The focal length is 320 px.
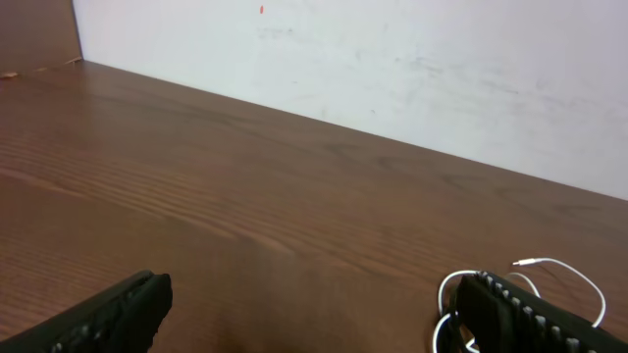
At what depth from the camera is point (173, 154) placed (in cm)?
41.6

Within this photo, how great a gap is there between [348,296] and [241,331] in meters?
0.100

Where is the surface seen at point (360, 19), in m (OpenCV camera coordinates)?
(0.071, -0.254, 0.510)

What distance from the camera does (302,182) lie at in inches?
16.71

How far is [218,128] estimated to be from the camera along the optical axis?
1.638 feet

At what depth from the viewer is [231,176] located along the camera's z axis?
1.327ft

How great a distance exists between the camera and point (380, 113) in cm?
58.1

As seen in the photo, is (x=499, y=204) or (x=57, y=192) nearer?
(x=57, y=192)

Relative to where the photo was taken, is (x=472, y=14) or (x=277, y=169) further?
(x=472, y=14)

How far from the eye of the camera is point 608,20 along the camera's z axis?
466 mm

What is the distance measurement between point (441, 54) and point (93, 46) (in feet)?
2.072

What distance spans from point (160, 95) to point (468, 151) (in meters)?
0.566

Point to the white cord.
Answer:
(532, 261)

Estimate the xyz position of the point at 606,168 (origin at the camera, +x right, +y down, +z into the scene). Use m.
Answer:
(0.529, -0.016, 0.574)

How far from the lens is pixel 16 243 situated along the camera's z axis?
0.264 metres

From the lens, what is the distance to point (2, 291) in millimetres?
231

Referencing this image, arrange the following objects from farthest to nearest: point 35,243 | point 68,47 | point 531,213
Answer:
point 68,47, point 531,213, point 35,243

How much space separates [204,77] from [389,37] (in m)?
0.340
